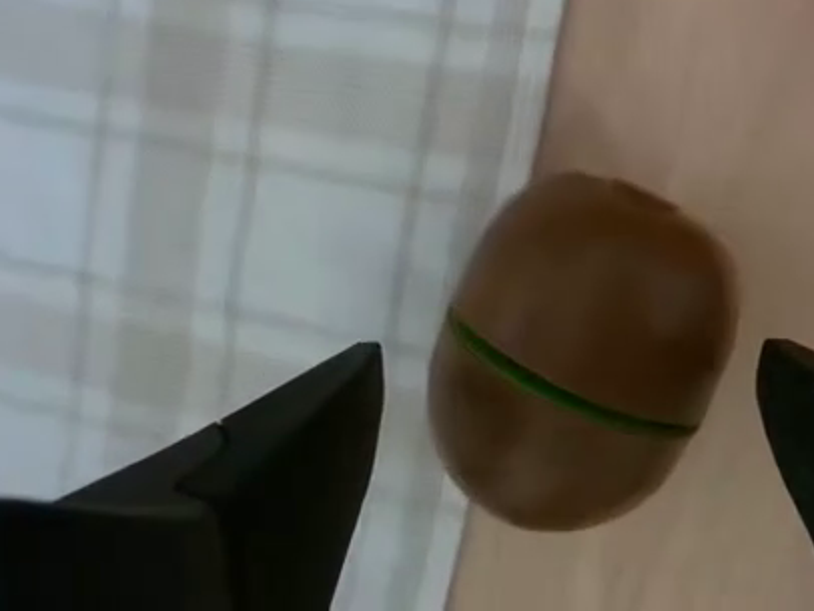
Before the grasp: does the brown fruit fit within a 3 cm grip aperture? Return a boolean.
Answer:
false
